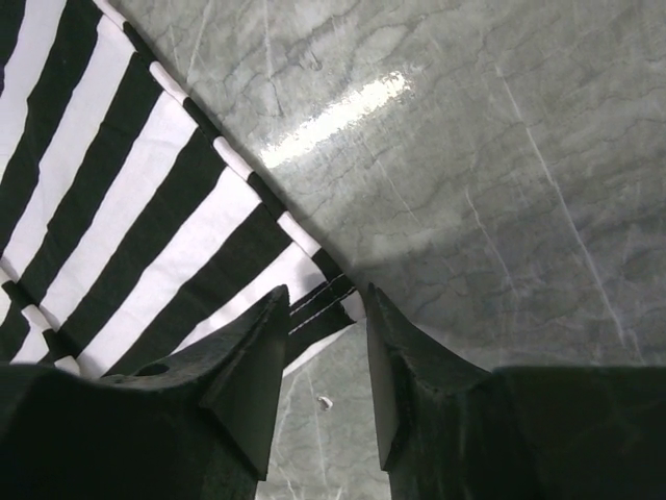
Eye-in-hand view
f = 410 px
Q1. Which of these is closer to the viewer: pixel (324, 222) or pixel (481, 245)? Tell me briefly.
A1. pixel (481, 245)

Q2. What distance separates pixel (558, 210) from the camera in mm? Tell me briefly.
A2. Depth: 117 millimetres.

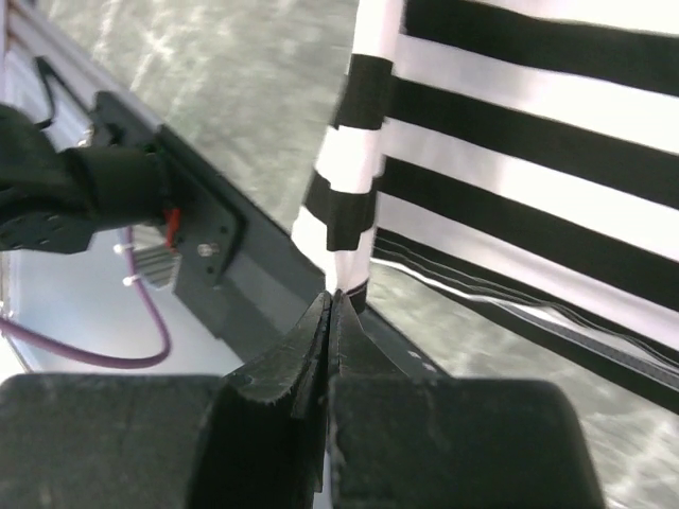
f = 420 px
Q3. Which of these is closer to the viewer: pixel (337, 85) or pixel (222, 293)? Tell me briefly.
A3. pixel (337, 85)

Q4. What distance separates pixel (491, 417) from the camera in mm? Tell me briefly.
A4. Depth: 32 millimetres.

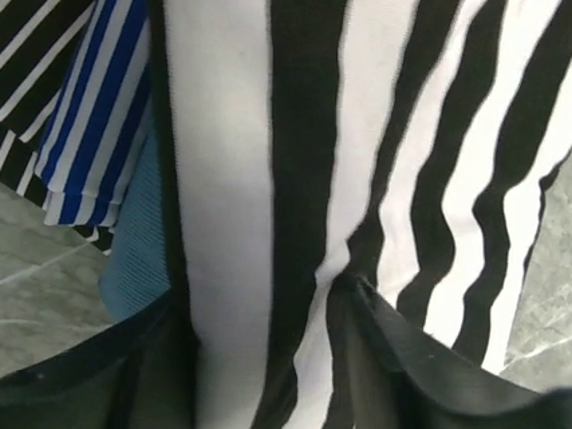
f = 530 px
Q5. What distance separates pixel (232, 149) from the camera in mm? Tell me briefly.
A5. Depth: 113 millimetres.

